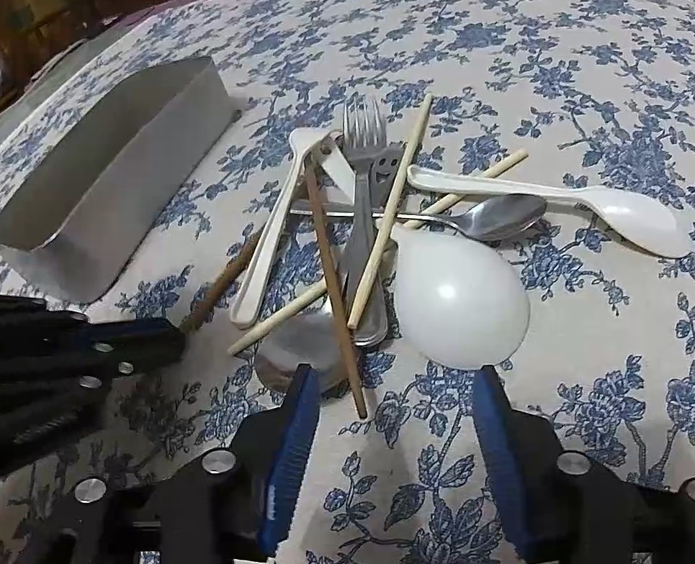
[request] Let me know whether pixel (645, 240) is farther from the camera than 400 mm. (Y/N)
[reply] N.
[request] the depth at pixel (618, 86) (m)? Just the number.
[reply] 0.260
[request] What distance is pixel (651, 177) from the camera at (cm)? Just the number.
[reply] 20.4
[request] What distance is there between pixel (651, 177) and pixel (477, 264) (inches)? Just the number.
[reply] 5.2
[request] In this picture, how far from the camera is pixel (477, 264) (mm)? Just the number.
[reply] 174
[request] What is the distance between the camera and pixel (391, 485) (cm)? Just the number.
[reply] 15.1
